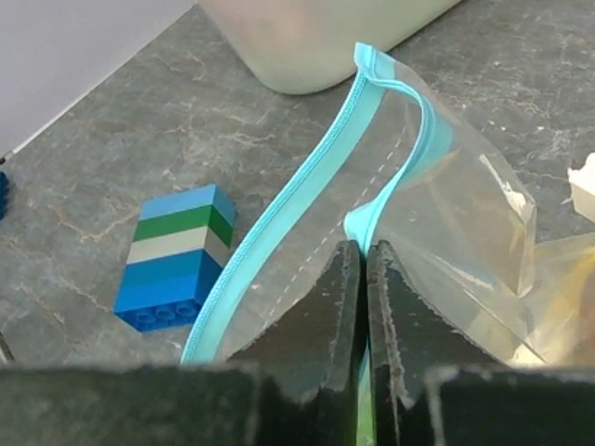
What depth does the camera see the spot at x=166, y=257 at?
1: 45.4 cm 2: 78.6 cm
Answer: 1
If you measured from the camera, would the spot at x=437, y=315 or the spot at x=509, y=35 be closer?
1: the spot at x=509, y=35 2: the spot at x=437, y=315
Answer: 2
Please report the distance between the lens and the spot at x=240, y=390.
1: 2.4 cm 2: 3.7 cm 3: 1.6 cm 4: 1.1 cm
Answer: 2
Relative to the camera, is the spot at x=8, y=144 nearer than the spot at x=12, y=397?
1: Yes 2: No
Answer: 2
